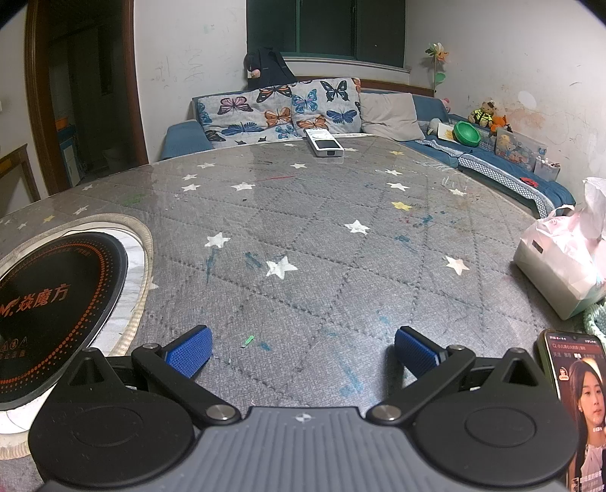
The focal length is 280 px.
depth at point (247, 279): 202 mm
point (329, 303) depth: 183 mm
point (213, 368) or point (338, 210) farther away: point (338, 210)
point (461, 87) to point (338, 210) dist: 2880 mm
Distance (point (247, 279), point (213, 368)): 75 mm
camera range to point (512, 164): 1622 mm
